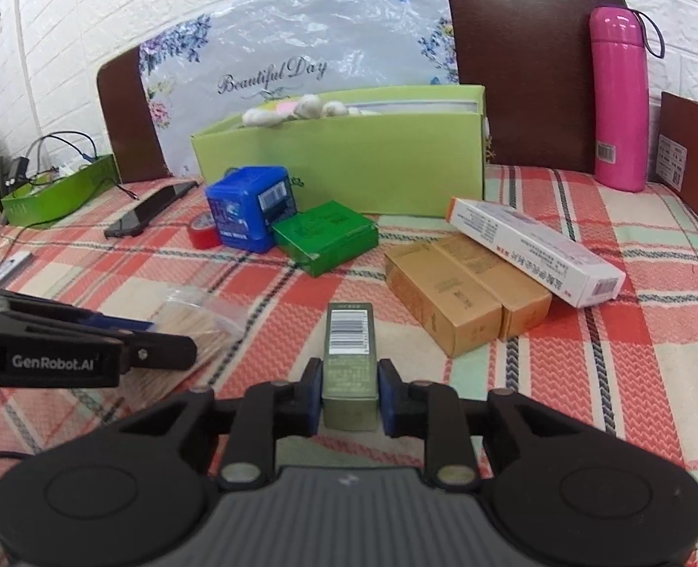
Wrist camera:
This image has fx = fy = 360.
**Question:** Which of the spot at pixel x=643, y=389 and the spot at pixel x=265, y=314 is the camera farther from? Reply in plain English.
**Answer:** Looks like the spot at pixel x=265, y=314.

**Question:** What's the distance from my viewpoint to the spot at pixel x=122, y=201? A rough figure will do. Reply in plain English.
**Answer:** Roughly 51 cm.

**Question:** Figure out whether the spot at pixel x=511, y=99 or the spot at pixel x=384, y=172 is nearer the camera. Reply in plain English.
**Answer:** It looks like the spot at pixel x=384, y=172 is nearer.

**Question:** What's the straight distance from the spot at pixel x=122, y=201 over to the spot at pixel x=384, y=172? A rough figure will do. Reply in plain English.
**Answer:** ~46 cm

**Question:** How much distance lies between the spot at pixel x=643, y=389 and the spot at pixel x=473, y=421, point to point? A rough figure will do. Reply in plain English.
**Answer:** approx 13 cm

